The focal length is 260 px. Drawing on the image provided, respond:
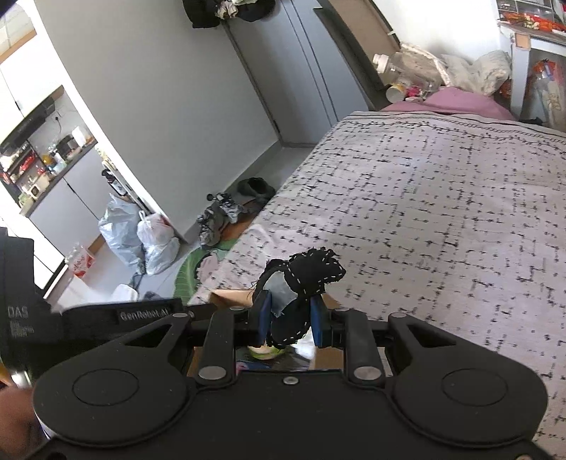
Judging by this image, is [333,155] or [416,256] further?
[333,155]

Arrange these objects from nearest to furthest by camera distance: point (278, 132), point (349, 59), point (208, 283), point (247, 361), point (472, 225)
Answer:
point (247, 361) < point (472, 225) < point (208, 283) < point (349, 59) < point (278, 132)

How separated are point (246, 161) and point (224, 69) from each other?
607 millimetres

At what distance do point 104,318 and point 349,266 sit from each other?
1.054 feet

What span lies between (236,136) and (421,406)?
163.7 cm

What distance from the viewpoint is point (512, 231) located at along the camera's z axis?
275 mm

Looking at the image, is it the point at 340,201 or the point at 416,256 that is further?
the point at 340,201

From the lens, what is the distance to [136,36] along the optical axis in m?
0.853

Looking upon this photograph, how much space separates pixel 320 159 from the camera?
58.2 centimetres

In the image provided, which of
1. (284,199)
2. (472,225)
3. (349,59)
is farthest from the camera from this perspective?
(349,59)

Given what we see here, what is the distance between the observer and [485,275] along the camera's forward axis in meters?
0.262

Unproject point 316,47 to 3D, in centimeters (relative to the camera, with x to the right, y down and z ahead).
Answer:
(13.0, -92.0, 107.1)

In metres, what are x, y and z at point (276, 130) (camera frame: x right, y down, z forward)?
(-0.097, -0.709, 1.722)

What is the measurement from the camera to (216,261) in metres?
1.232

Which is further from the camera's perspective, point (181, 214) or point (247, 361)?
point (181, 214)

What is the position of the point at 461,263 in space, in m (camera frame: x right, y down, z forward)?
(0.223, 0.040, 0.291)

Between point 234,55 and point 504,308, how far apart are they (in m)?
1.709

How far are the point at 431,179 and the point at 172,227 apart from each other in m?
1.304

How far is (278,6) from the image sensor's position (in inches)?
37.43

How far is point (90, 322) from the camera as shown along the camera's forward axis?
11.7 centimetres

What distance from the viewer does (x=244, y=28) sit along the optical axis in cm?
116.0

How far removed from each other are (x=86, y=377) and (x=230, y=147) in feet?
5.221

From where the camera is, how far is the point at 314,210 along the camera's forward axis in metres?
0.486
